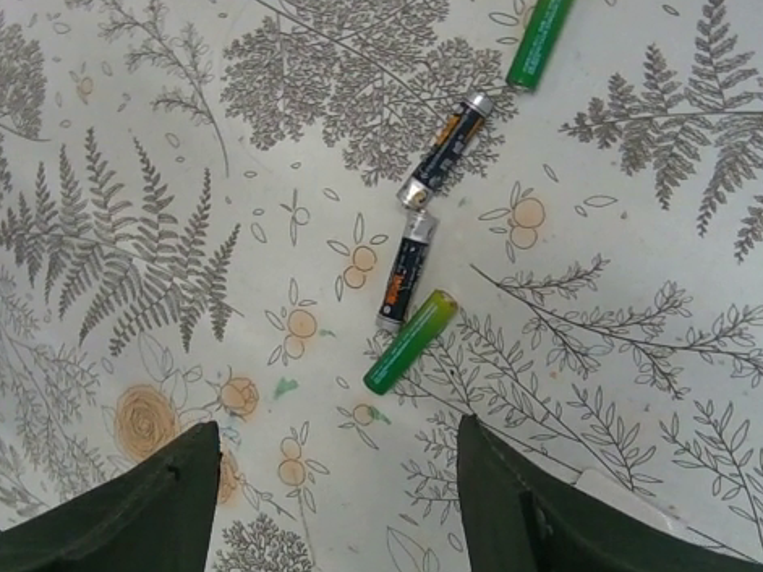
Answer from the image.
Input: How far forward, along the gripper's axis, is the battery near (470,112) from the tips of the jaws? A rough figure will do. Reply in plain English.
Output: 109 mm or so.
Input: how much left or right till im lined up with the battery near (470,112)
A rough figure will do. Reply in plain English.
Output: Looks like 41 mm to the right.
